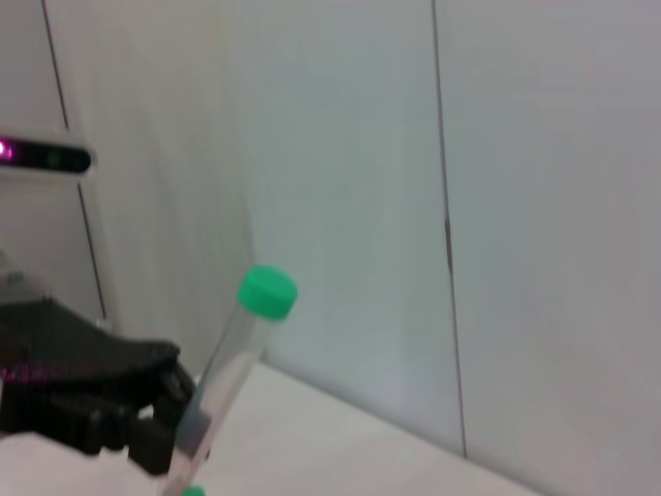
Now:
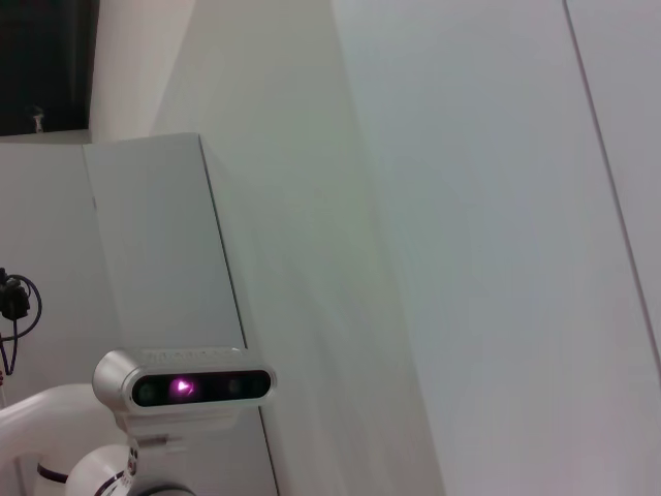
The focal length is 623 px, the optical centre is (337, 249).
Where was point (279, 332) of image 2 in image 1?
[113, 161]
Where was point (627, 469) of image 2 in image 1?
[408, 286]
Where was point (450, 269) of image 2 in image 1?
[286, 102]
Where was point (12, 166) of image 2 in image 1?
out of view
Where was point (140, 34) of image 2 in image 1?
out of view
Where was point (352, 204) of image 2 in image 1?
[199, 28]
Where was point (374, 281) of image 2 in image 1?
[216, 115]
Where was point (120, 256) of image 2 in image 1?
out of view
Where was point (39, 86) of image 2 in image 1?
out of view
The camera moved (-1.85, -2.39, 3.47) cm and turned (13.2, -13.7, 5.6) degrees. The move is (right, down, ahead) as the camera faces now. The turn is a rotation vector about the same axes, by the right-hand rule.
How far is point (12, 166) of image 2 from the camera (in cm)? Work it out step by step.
Same point in image 1: out of view, so can't triangulate
Estimated depth ≈ 183.8 cm
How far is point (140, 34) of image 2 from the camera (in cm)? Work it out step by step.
Same point in image 1: out of view, so can't triangulate
Estimated depth ≈ 259.4 cm
